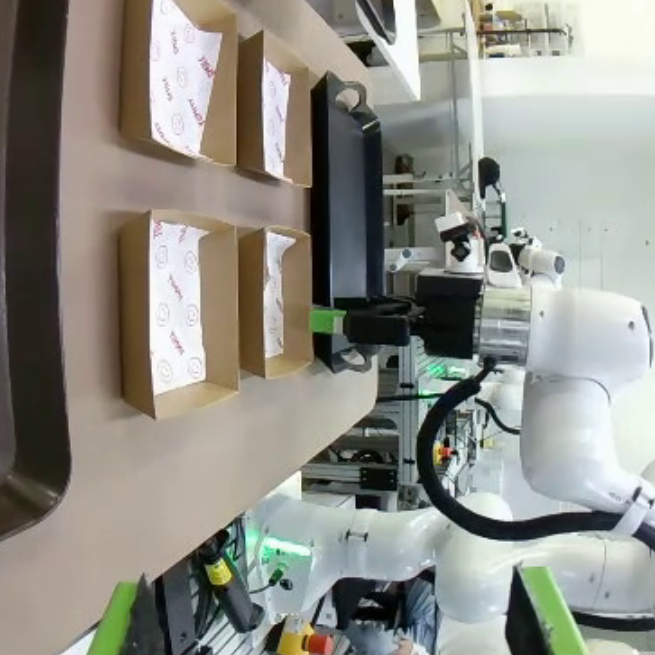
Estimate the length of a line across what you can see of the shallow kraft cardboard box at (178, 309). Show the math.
True span ≈ 15.5 cm
Opposite edges: (177, 211), (180, 411)
Apparent span = sqrt((180 - 177)^2 + (411 - 211)^2) = 200 px
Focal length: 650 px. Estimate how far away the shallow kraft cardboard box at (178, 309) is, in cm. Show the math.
Distance = focal length * true span / apparent span = 650 * 15.5 / 200 = 50.4 cm
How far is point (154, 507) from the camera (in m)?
0.481
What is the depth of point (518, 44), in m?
3.781
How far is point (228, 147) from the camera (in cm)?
55.6
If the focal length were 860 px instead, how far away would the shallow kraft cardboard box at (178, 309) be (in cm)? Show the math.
Distance = focal length * true span / apparent span = 860 * 15.5 / 200 = 66.7 cm
